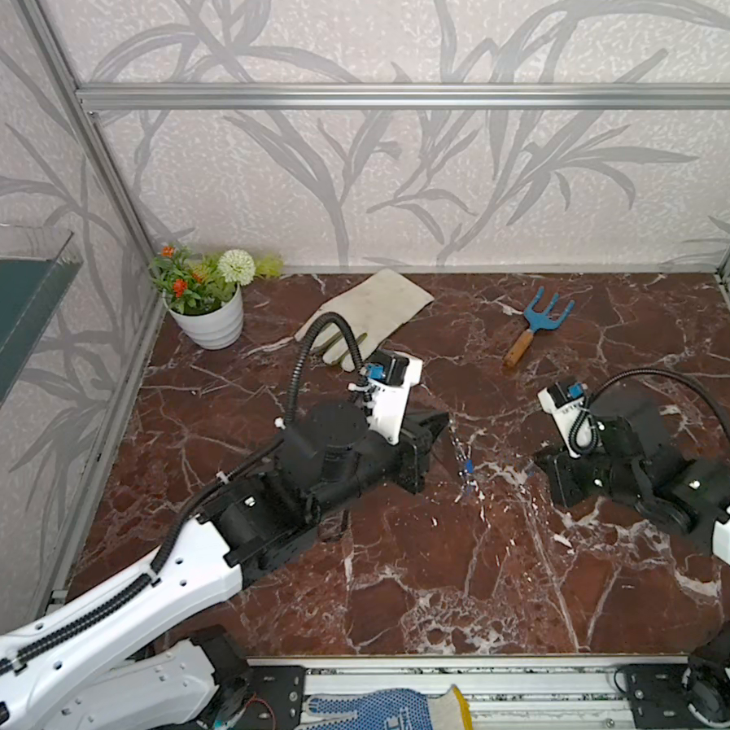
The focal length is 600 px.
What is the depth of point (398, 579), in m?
0.851
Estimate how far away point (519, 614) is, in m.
0.820
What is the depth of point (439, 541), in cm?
88.5
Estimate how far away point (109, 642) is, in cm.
43.9
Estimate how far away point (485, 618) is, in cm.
81.5
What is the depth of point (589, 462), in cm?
70.2
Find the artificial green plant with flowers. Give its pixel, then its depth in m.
(185, 289), 0.995 m
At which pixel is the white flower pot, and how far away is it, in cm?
(220, 327), 105.9 cm
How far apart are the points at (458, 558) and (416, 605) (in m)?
0.089
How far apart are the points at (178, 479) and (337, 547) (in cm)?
28.2
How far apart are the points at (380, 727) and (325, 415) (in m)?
0.450
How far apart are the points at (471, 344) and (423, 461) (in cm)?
52.9
